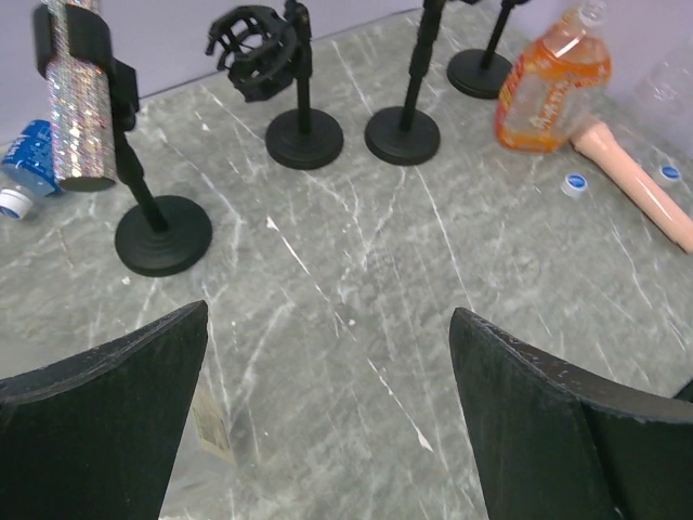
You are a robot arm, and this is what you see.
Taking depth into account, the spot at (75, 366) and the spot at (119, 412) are 0.013 m apart.
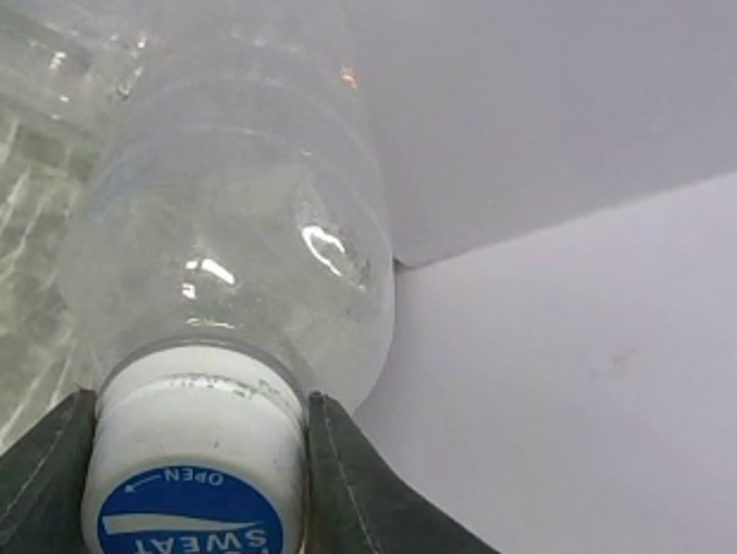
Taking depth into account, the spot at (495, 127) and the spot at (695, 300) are 0.092 m apart.
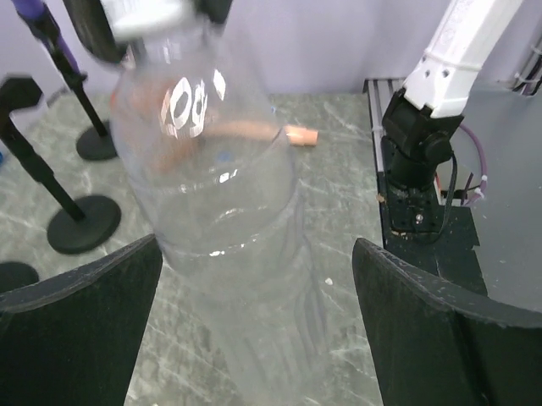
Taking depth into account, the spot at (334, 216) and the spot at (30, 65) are 0.728 m apart.
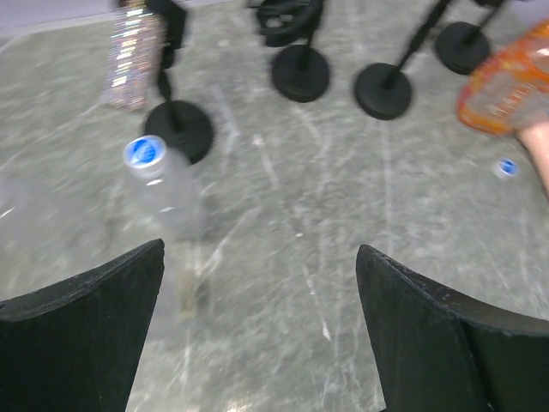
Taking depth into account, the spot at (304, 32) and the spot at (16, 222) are 0.460 m apart.
